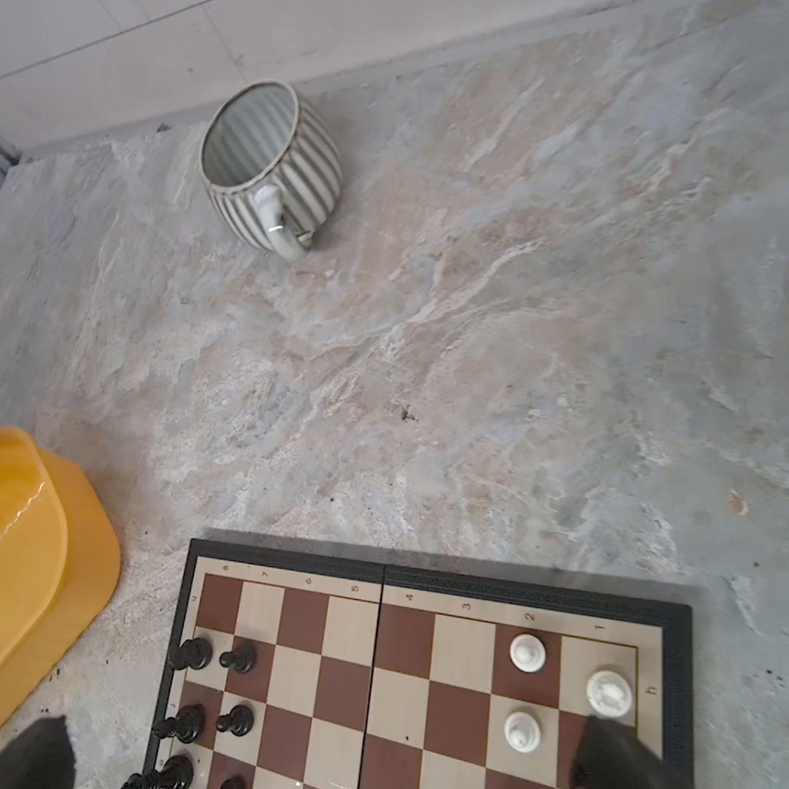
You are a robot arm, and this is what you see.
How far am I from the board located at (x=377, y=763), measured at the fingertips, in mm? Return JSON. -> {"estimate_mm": 216}
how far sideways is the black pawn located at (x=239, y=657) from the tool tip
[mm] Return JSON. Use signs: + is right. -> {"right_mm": -45}
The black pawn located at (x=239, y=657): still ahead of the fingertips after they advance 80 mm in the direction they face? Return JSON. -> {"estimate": true}
